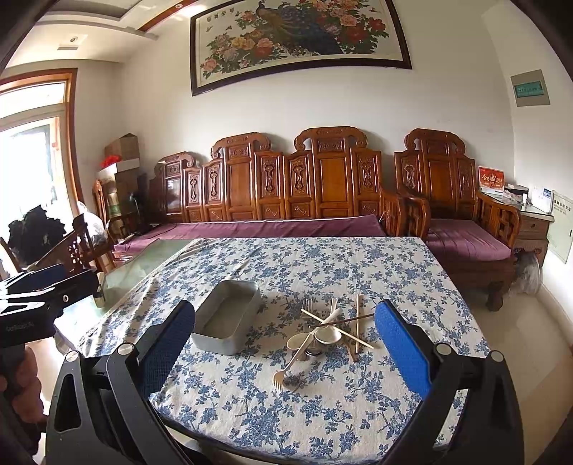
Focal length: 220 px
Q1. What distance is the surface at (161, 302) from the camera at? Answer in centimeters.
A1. approx. 59 centimeters

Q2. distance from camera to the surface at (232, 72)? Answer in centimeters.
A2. approx. 137 centimeters

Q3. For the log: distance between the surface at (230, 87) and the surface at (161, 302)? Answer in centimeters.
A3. approx. 169 centimeters

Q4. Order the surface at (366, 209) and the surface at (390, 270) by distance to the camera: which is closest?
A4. the surface at (390, 270)

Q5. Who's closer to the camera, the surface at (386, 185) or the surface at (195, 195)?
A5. the surface at (386, 185)

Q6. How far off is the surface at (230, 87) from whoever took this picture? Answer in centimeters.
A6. approx. 145 centimeters

